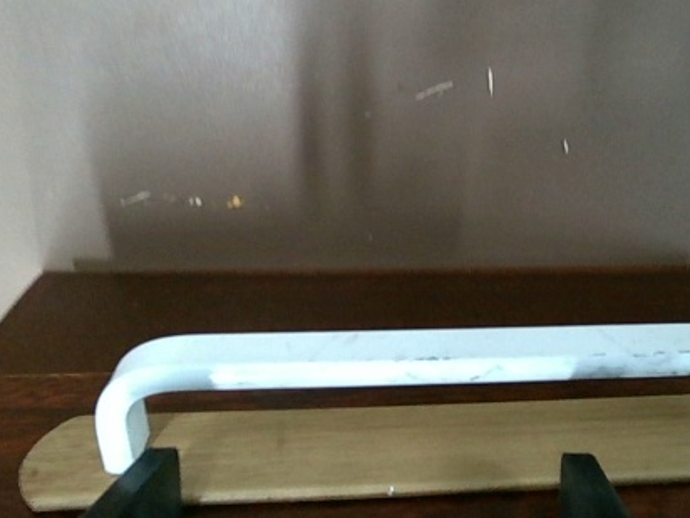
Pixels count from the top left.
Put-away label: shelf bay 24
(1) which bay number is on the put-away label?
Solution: Bay 24
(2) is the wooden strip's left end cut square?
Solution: No, its left end is rounded.
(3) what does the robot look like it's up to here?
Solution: The gripper seems to be positioned at a white handle-like bar, maybe to grasp or pull it, though one frame doesn't confirm that.
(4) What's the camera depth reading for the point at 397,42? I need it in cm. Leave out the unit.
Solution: 26.5
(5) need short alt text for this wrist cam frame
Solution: White curved bar above a wooden strip
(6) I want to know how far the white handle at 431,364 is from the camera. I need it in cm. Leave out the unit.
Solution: 14.8
